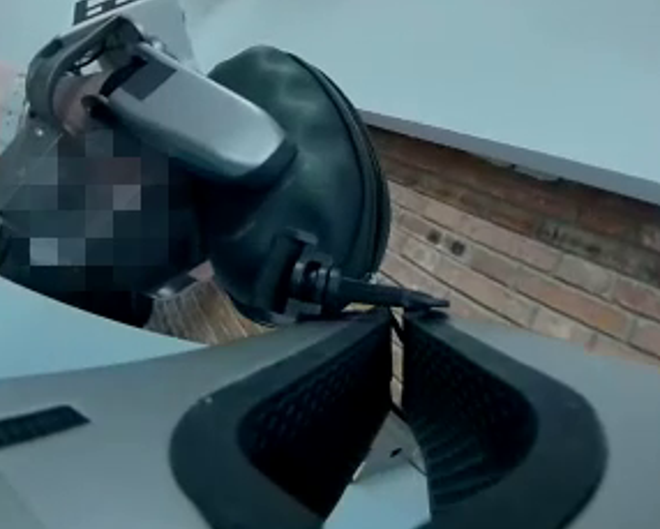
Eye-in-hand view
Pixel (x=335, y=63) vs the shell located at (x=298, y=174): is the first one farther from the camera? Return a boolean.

True

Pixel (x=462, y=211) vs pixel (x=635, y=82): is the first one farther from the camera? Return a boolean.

True

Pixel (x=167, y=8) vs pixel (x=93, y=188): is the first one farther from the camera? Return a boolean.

True

